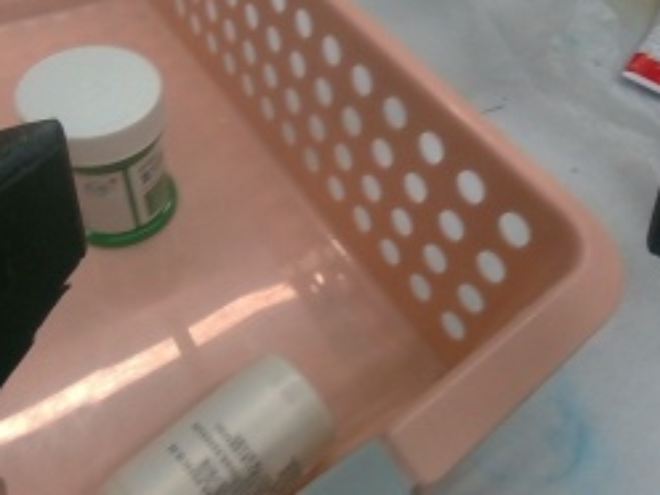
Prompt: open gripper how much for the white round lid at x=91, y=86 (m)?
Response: approx. 0.039 metres

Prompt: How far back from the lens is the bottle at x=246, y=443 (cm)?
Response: approx. 13.2 centimetres

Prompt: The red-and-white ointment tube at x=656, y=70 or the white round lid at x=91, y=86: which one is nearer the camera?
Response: the white round lid

